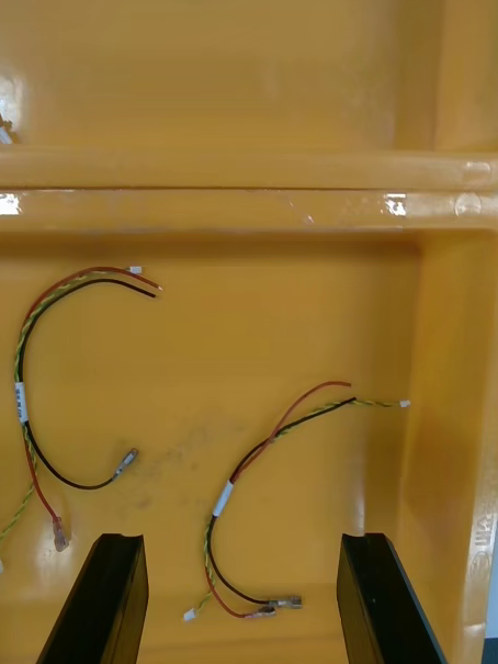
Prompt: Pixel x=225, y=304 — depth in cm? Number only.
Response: 24.2

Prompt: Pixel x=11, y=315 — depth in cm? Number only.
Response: 23.2

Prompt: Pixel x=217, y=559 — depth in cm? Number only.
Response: 27.5

